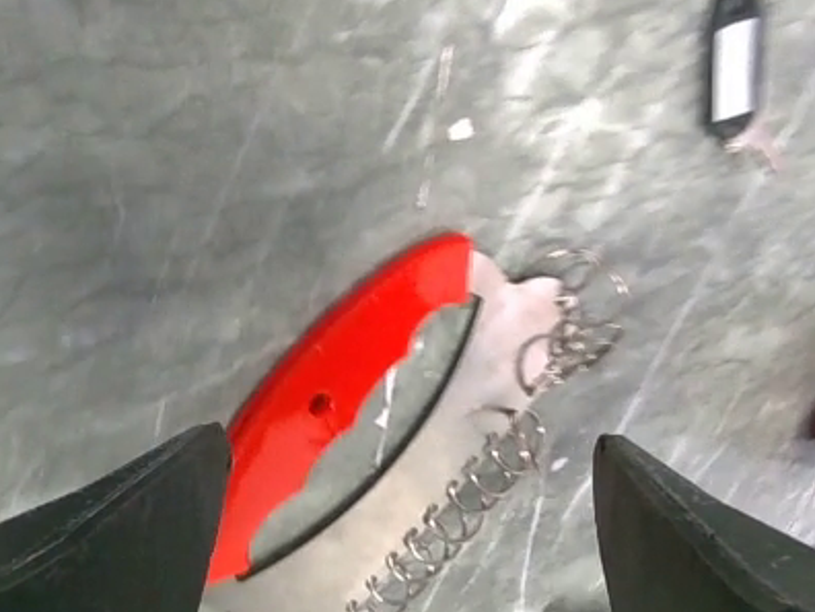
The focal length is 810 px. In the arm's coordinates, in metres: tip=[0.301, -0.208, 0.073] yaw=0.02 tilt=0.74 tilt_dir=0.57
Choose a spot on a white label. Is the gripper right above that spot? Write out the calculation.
White label: at (735, 44)
Where the gripper would land: (249, 315)
Error right in the picture: about 0.166 m
Error up in the picture: about 0.048 m
Picture right, in the arm's axes = (cos(yaw), sin(yaw)) = (cos(0.02), sin(0.02)) = (1.000, 0.020)
Picture up, in the arm's axes = (-sin(yaw), cos(yaw)) = (-0.020, 1.000)
Move = error right * picture right + error up * picture up = 0.166 * (1.000, 0.020) + 0.048 * (-0.020, 1.000) = (0.165, 0.051) m
Target = tip + move = (0.301, -0.208) + (0.165, 0.051) = (0.466, -0.157) m
Distance to move = sqrt(0.165^2 + 0.051^2) = 0.173 m
Lined up (within 0.02 m)? 0.173 >= 0.02, so no
